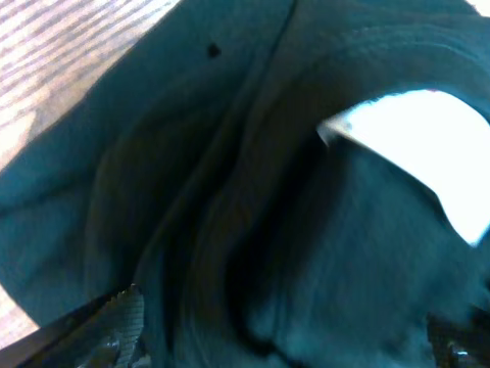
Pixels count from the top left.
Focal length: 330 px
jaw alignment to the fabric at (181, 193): 5 cm to the left / 0 cm up.
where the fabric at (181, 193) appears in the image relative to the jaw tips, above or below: Above.
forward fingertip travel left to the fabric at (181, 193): 7 cm.
